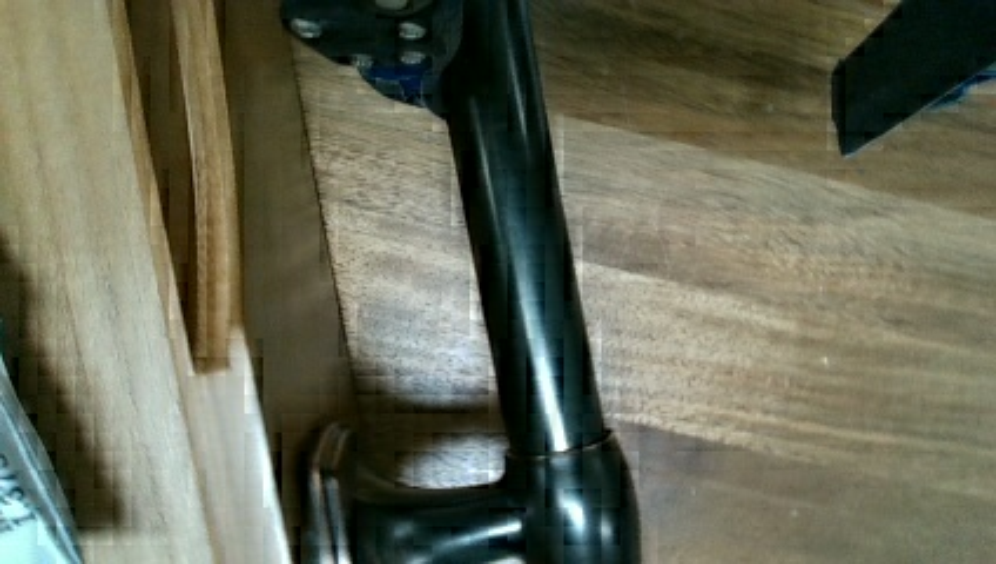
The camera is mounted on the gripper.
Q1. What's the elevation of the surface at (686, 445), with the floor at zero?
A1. It's 0 mm up.

